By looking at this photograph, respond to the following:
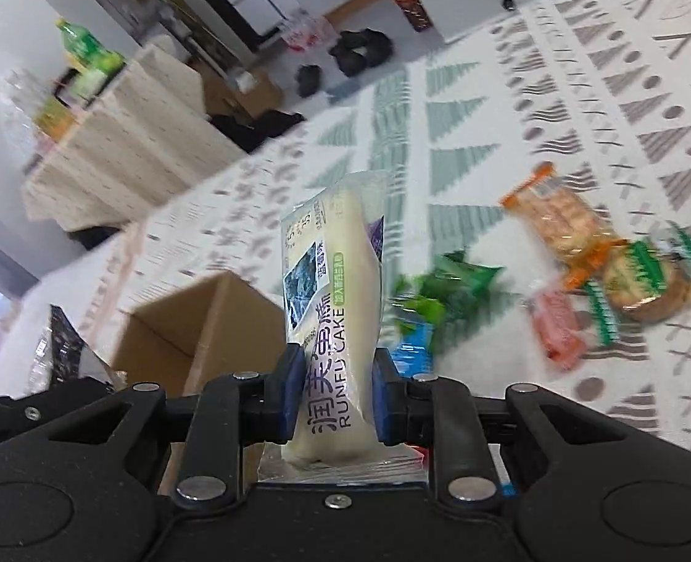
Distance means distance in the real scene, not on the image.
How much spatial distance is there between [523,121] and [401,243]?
0.518 ft

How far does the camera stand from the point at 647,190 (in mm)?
260

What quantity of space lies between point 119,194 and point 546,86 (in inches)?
35.80

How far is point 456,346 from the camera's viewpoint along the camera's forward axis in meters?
0.295

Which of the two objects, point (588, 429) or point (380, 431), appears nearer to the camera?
point (588, 429)

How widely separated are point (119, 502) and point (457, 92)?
1.643ft

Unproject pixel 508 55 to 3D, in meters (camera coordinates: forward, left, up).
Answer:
(0.439, -0.181, 0.243)

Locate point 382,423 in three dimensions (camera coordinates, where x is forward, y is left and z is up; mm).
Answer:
(96, -8, -31)

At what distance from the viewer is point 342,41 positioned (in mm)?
1921

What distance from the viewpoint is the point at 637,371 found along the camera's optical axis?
208 mm

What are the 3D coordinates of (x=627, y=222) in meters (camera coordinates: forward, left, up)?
(0.262, -0.187, 0.035)

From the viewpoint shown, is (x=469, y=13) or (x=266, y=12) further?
(x=266, y=12)

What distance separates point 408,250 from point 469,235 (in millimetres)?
55

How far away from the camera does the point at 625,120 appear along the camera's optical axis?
11.67 inches

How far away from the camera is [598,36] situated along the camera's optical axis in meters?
0.360

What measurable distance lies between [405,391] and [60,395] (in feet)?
0.378

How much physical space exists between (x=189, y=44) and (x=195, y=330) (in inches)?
119.29

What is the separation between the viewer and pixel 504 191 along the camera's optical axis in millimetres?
345

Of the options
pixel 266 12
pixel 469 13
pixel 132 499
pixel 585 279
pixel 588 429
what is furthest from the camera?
pixel 266 12

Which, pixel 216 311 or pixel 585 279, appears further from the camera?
pixel 216 311

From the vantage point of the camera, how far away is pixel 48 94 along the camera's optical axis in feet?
2.755

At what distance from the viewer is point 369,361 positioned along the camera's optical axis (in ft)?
0.400

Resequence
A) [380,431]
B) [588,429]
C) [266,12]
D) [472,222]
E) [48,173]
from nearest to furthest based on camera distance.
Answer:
[588,429] → [380,431] → [472,222] → [48,173] → [266,12]
